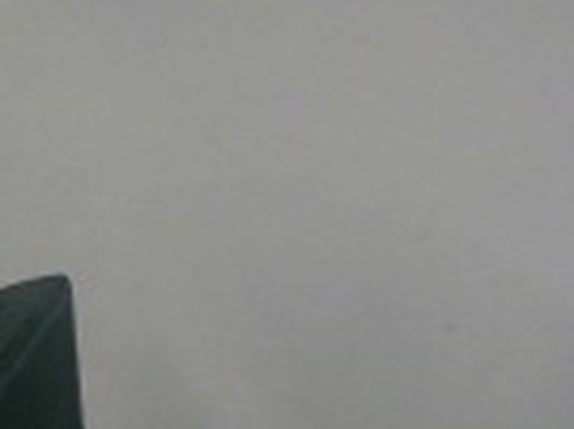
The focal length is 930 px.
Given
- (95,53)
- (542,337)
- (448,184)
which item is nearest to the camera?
(542,337)

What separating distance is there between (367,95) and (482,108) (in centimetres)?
2.4

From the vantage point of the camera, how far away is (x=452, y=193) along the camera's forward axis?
0.586 feet

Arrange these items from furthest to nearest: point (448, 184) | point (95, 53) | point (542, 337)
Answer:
point (95, 53)
point (448, 184)
point (542, 337)

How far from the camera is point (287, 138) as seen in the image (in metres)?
0.19

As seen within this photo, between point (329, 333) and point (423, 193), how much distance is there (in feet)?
0.12

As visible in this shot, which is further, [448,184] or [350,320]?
[448,184]

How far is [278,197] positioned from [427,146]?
3.3 centimetres

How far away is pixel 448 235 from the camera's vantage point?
172mm

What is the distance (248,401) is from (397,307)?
0.104 feet

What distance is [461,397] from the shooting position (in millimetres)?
150

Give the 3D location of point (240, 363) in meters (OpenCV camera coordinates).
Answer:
(-0.008, 0.025, 0.153)

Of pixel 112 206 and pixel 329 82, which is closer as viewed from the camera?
pixel 112 206

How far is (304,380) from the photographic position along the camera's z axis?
5.95 inches

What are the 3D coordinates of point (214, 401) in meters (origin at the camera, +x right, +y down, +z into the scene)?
(-0.012, 0.030, 0.149)

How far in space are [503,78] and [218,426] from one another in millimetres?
101

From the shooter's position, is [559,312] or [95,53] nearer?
[559,312]

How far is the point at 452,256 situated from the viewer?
6.63 inches

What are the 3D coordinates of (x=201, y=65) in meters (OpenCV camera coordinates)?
(-0.018, -0.032, 0.201)

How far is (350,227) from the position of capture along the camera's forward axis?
0.566 ft

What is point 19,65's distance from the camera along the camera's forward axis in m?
0.20

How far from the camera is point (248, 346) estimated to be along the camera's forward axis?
6.12 inches

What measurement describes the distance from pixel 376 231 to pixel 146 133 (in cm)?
5.1
